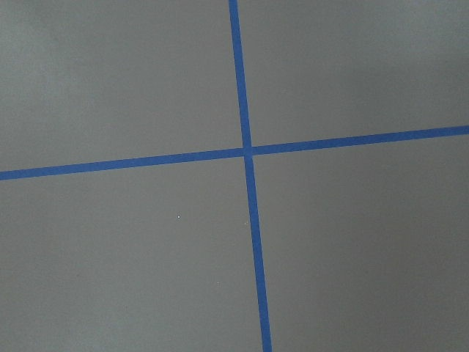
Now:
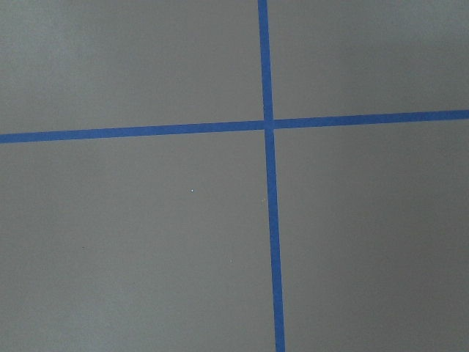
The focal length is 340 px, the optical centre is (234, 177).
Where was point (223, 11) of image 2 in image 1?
[201, 49]
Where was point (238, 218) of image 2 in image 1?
[223, 241]
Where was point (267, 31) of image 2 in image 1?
[241, 65]
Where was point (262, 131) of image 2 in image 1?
[242, 158]
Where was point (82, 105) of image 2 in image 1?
[73, 142]
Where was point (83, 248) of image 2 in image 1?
[77, 276]
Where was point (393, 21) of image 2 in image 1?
[359, 51]
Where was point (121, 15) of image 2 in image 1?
[106, 56]
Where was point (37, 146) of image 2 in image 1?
[32, 181]
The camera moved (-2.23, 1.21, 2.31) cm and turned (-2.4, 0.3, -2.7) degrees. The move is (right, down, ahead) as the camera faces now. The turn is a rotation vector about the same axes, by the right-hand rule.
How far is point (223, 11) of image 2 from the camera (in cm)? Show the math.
In image 1: (201, 49)
Lens distortion: small
With the camera's turn undone = (201, 49) rotated by (2.4, -0.3, 2.7) degrees = (205, 31)
Parallax in y = 31 - 11 = 20 px
Pixels from centre = 31 - 177 = -146 px
Depth = (focal length * move down - pixels from centre * move ahead) / parallax = (340 * 1.21 - (-146) * 2.31) / 20 = (411.4 - (-337.26)) / 20 = 748.66 / 20 = 37.4 cm
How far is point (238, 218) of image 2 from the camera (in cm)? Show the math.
In image 1: (223, 241)
Lens distortion: small
With the camera's turn undone = (223, 241) rotated by (2.4, -0.3, 2.7) degrees = (219, 226)
Parallax in x = 219 - 238 = -19 px
Pixels from centre = 219 - 234 = -15 px
Depth = (focal length * move right - pixels from centre * move ahead) / parallax = (340 * (-2.23) - (-15) * 2.31) / (-19) = (-758.2 - (-34.65)) / (-19) = -723.55 / (-19) = 38.1 cm
